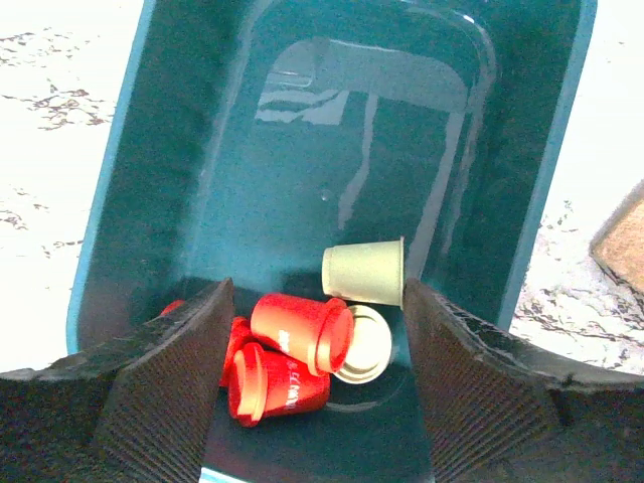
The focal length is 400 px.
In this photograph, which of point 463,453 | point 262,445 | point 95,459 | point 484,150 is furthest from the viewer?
point 484,150

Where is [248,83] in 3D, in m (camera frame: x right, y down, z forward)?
(-0.041, -0.086, 0.210)

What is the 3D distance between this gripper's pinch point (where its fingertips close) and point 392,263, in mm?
45

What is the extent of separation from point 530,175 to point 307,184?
0.351 feet

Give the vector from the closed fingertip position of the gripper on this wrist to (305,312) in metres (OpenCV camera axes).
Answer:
(-0.003, 0.013, 0.033)

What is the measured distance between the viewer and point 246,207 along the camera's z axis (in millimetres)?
212

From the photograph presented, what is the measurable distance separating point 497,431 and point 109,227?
15.5 centimetres

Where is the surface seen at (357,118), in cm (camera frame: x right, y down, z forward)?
(1.7, -6.5, 20.5)

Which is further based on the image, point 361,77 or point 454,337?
point 361,77

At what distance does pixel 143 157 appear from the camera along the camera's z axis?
169mm

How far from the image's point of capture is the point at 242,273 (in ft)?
0.698

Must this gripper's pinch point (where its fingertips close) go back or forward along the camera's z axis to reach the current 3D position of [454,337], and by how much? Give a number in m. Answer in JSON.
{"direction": "back", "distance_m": 0.058}

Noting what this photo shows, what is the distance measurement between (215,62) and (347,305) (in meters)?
0.140

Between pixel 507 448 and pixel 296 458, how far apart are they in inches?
4.88

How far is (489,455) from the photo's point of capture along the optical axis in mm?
73

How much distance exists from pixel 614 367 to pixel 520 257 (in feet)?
0.371

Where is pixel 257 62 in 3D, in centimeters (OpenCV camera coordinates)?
(-3.6, -9.6, 21.0)

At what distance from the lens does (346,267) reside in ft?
0.598

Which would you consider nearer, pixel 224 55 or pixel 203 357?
pixel 203 357

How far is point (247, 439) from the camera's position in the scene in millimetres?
172

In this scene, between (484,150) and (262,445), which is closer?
(262,445)

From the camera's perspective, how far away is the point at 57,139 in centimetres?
22.8

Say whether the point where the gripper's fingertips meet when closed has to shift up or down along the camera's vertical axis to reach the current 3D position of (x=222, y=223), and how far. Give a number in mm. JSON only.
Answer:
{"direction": "up", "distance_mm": 29}

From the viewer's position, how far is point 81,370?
0.220ft

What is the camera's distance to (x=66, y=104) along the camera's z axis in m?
0.227

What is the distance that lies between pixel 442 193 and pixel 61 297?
22.2 centimetres

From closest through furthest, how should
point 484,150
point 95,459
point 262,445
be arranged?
point 95,459
point 262,445
point 484,150
